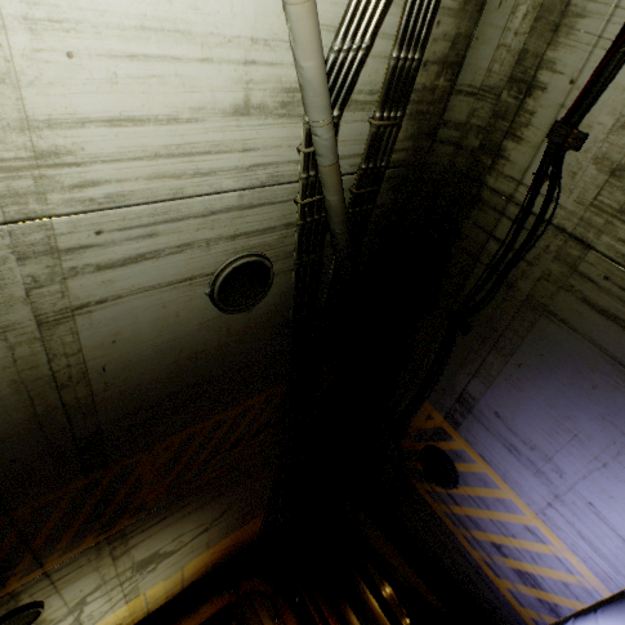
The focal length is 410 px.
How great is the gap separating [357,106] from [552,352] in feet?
13.1

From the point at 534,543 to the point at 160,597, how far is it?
894 centimetres

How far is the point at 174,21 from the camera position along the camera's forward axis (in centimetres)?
273

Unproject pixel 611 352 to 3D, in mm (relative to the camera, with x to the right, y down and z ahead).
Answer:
(3513, 448, 4794)

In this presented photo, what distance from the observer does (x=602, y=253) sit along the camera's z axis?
4.51 m

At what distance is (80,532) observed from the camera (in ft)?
21.5

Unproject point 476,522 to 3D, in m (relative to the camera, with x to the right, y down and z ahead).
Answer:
(2.90, 3.66, 7.56)

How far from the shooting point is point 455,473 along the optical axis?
756 centimetres

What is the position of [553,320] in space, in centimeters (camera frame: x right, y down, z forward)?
(309, 8, 522)

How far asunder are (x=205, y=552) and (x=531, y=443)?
27.5ft

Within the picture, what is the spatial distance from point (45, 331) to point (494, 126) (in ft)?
18.0

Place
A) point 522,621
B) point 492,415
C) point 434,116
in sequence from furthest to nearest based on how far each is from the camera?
point 522,621, point 492,415, point 434,116

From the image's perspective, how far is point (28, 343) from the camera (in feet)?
12.6

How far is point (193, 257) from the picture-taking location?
425 centimetres

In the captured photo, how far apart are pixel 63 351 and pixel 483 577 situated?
8.00 m

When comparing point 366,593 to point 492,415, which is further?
point 366,593

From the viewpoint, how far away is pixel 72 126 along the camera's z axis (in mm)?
2834

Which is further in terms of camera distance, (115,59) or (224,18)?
(224,18)

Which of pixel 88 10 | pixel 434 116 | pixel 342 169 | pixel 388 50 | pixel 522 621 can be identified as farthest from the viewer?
pixel 522 621

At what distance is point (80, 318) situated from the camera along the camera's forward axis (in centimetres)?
397

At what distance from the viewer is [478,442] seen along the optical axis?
272 inches

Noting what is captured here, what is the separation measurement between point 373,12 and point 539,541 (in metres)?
7.51
